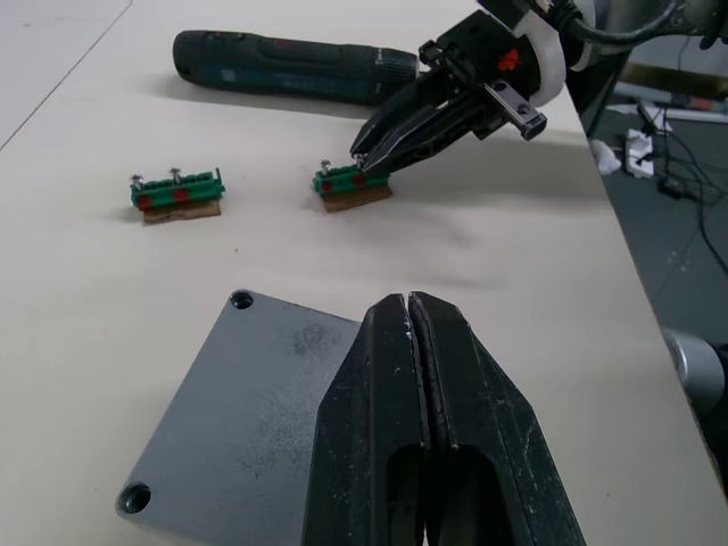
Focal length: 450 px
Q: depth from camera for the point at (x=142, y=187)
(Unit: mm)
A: 240 millimetres
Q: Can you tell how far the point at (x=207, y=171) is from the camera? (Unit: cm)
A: 27.7 centimetres
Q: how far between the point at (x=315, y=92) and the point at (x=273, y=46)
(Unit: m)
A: 0.042 metres
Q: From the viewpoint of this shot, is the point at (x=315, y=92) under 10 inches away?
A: nope
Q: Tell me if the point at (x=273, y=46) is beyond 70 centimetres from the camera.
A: nope
